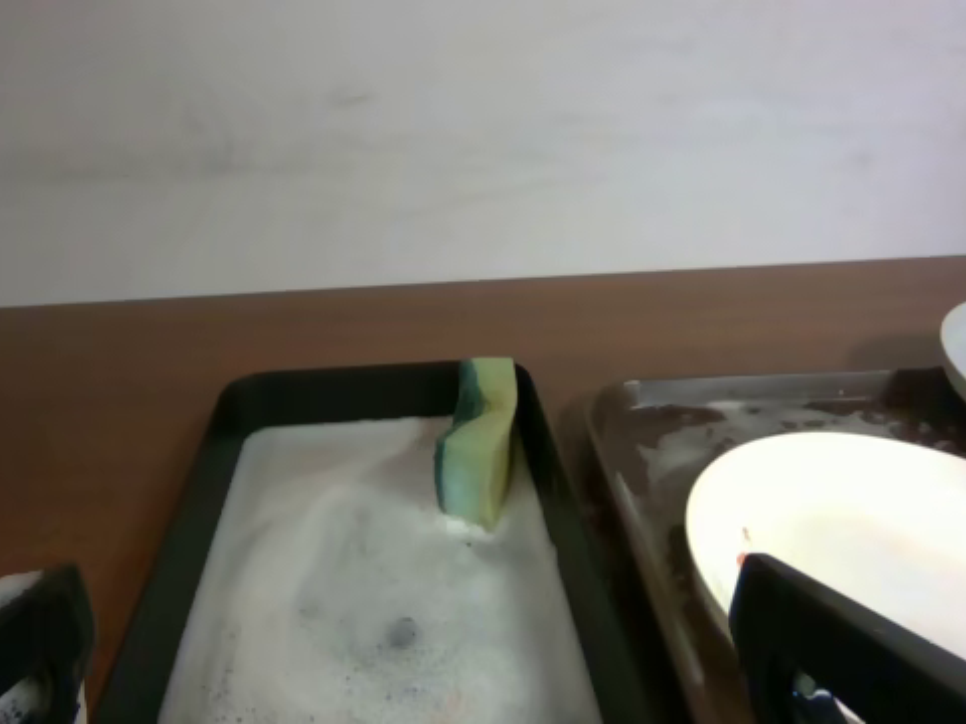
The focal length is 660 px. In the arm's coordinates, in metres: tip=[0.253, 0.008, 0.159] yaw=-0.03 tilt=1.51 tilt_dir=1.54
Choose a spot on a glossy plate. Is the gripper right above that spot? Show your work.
Glossy plate: at (900, 521)
Where the gripper would land: below the image
Gap right in the image ≈ 0.243 m
Gap up in the image ≈ 0.182 m
Image right, in the arm's axes = (cos(yaw), sin(yaw)) = (cos(-0.03), sin(-0.03)) = (1.000, -0.030)
Image up, in the arm's axes = (-sin(yaw), cos(yaw)) = (0.030, 1.000)
Move = gap right · image right + gap up · image up = 0.243 · (1.000, -0.030) + 0.182 · (0.030, 1.000) = (0.248, 0.175) m
Target = tip + move = (0.253, 0.008) + (0.248, 0.175) = (0.501, 0.183) m
Distance to move = √(0.248² + 0.175²) = 0.304 m
Lined up (within 0.02 m)? 0.304 ≥ 0.02, so no
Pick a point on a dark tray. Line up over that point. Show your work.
Dark tray: at (653, 415)
Where the gripper would land: below the image
Gap right in the image ≈ 0.148 m
Gap up in the image ≈ 0.285 m
Image right, in the arm's axes = (cos(yaw), sin(yaw)) = (cos(-0.03), sin(-0.03)) = (1.000, -0.030)
Image up, in the arm's axes = (-sin(yaw), cos(yaw)) = (0.030, 1.000)
Move = gap right · image right + gap up · image up = 0.148 · (1.000, -0.030) + 0.285 · (0.030, 1.000) = (0.157, 0.281) m
Target = tip + move = (0.253, 0.008) + (0.157, 0.281) = (0.410, 0.289) m
Distance to move = √(0.157² + 0.281²) = 0.322 m
Already lined up (within 0.02 m)? 0.322 ≥ 0.02, so no
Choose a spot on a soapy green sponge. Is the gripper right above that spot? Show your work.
Soapy green sponge: at (475, 443)
Where the gripper would land: below the image
Gap right in the image ≈ 0.026 m
Gap up in the image ≈ 0.199 m
Image right, in the arm's axes = (cos(yaw), sin(yaw)) = (cos(-0.03), sin(-0.03)) = (1.000, -0.030)
Image up, in the arm's axes = (-sin(yaw), cos(yaw)) = (0.030, 1.000)
Move = gap right · image right + gap up · image up = 0.026 · (1.000, -0.030) + 0.199 · (0.030, 1.000) = (0.032, 0.198) m
Target = tip + move = (0.253, 0.008) + (0.032, 0.198) = (0.285, 0.206) m
Distance to move = √(0.032² + 0.198²) = 0.201 m
Lined up (within 0.02 m)? 0.201 ≥ 0.02, so no
